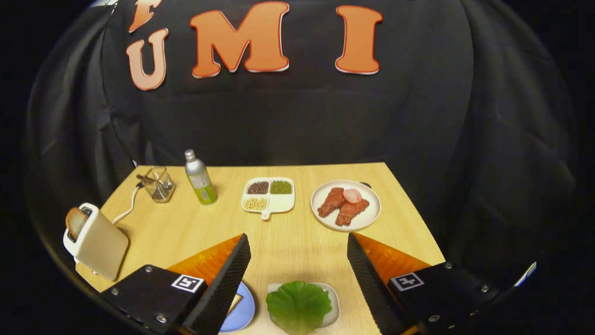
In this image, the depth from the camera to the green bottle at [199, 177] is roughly 50.6 cm.
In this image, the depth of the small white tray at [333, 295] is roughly 30.6 cm.
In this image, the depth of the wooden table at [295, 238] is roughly 46.4 cm.
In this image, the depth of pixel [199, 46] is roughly 46.9 cm.
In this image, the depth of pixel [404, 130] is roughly 63.1 cm.
